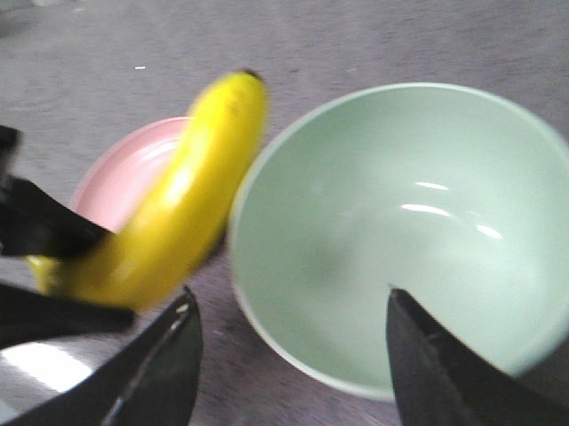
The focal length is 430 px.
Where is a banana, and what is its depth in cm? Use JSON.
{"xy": [133, 268], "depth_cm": 21.1}
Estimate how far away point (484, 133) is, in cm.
27.1
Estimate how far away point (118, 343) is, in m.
0.38
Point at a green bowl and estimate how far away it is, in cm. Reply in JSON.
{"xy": [423, 188], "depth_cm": 32.6}
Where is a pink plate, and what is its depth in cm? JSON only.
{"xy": [111, 190], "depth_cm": 49.0}
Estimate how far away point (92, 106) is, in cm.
64.0
